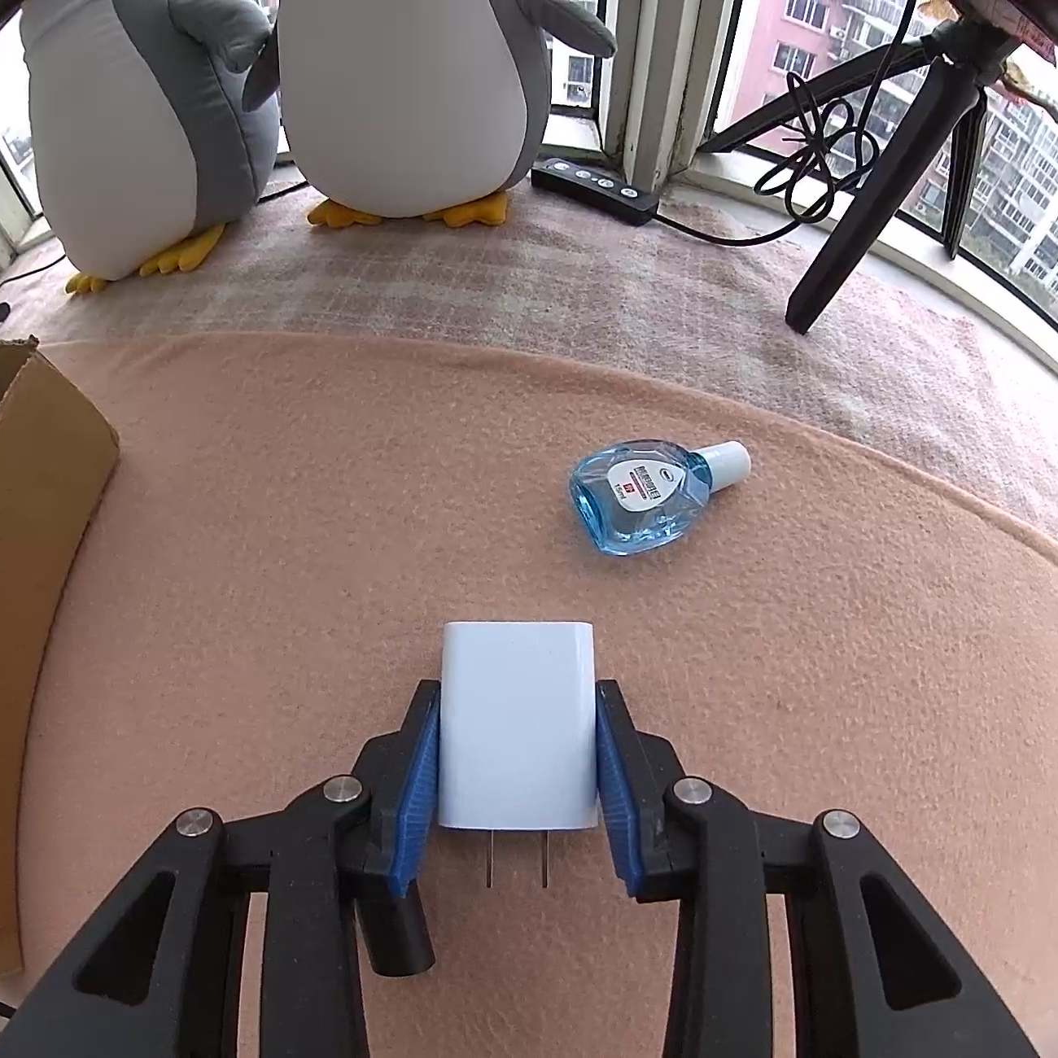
Starting a slow downward pan at the top of the picture, which would a viewer see before the other: the white charger plug or the blue eye-drop bottle near <640, 497>?
Answer: The blue eye-drop bottle
Does the blue eye-drop bottle near <640, 497> fail to be farther from the camera than the black remote-like controller?
Answer: Yes
Would it be correct to say the blue eye-drop bottle near <640, 497> sits farther from the lens than the black remote-like controller?
Answer: No
